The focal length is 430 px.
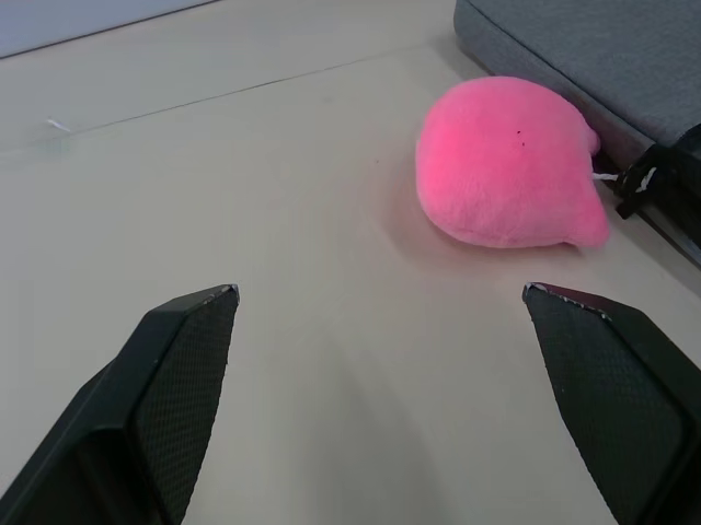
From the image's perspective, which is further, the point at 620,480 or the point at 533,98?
the point at 533,98

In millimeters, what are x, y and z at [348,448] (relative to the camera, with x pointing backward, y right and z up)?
(-147, 0, -64)

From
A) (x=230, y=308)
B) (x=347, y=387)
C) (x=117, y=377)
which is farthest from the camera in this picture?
(x=347, y=387)

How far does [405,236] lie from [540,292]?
117 millimetres

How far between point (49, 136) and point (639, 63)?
0.387 m

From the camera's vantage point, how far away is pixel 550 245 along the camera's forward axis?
0.199m

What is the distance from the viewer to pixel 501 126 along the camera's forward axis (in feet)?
0.660

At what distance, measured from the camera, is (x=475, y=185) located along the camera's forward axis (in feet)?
0.622

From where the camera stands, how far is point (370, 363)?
0.552ft

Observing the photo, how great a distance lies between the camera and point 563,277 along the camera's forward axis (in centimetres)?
18.8

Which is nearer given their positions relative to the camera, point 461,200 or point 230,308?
point 230,308

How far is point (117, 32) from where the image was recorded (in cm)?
41.4

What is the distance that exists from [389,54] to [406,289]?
23.6cm

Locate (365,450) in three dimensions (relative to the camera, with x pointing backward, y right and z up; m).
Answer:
(-0.147, 0.005, -0.065)

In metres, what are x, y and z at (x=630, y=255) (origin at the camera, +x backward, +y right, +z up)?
(-0.195, 0.128, 0.003)

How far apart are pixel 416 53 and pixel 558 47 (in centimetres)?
11.9

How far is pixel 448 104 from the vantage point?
22.2cm

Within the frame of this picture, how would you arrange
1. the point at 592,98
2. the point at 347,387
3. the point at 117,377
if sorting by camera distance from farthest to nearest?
the point at 592,98
the point at 347,387
the point at 117,377

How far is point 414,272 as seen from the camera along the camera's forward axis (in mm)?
194

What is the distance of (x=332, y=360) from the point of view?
6.66 inches

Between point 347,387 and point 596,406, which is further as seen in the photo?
point 347,387

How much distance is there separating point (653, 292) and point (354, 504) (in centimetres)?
15.1

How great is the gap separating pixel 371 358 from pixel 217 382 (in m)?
0.090
